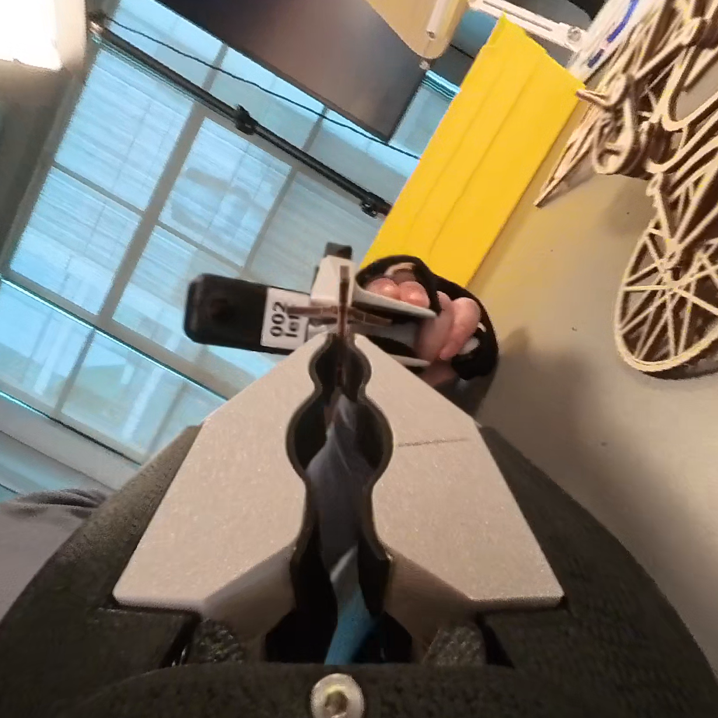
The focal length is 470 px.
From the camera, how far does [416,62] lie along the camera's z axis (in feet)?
4.49

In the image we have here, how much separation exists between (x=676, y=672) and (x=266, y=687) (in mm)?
49

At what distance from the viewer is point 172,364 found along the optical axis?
3034mm

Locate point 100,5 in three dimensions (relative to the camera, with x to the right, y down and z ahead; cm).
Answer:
(-143.5, -193.4, 262.3)

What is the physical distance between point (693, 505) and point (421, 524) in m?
0.08

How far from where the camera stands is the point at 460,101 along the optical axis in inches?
17.56

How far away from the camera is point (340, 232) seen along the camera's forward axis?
2893 mm

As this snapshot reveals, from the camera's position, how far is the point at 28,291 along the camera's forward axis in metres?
2.96

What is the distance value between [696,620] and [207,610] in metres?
0.10

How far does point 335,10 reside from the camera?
1.35m

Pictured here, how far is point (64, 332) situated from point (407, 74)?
2.71 m

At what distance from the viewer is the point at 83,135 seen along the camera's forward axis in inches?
110.75

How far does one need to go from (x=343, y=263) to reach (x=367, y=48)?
4.642ft

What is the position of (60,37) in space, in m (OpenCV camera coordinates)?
(-0.576, -0.613, 0.908)

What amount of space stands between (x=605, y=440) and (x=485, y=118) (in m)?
0.39

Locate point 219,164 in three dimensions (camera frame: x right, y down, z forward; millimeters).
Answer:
(-855, -1159, 2848)

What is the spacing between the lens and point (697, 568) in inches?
4.05

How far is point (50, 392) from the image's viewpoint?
3067 millimetres
